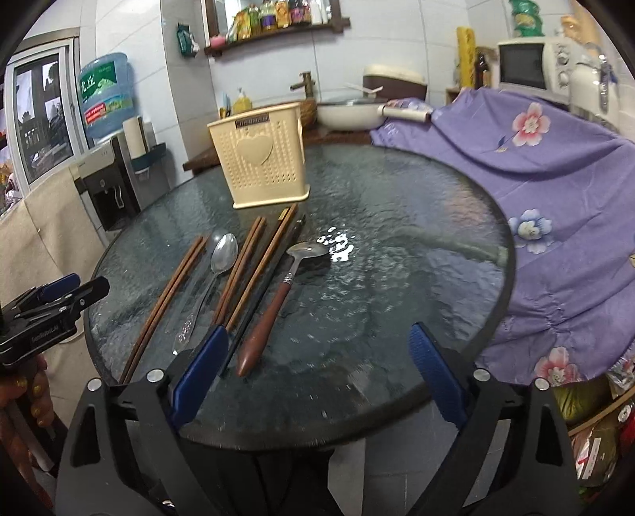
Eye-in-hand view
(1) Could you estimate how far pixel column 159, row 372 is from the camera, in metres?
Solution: Roughly 0.07 metres.
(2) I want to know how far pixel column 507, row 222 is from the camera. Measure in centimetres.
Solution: The camera is 28 centimetres from pixel column 507, row 222.
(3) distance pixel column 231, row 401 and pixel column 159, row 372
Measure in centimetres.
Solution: I'd say 11 centimetres.
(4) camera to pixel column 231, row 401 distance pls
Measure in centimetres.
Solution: Roughly 15 centimetres.
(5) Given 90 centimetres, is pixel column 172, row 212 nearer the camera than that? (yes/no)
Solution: Yes
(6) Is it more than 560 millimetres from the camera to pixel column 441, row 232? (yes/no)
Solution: No
